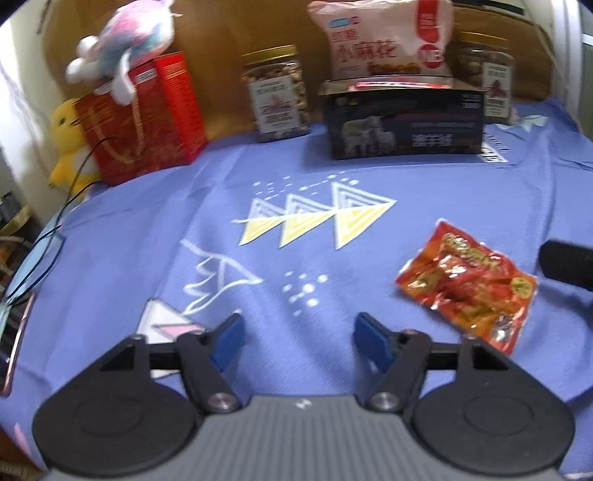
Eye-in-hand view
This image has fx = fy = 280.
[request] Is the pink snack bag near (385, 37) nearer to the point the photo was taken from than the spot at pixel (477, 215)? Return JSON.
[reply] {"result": false}
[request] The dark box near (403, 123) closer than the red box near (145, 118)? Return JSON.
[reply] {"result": true}
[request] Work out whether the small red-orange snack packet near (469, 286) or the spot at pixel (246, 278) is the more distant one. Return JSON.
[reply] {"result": "spot at pixel (246, 278)"}
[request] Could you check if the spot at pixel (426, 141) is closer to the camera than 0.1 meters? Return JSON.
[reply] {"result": false}
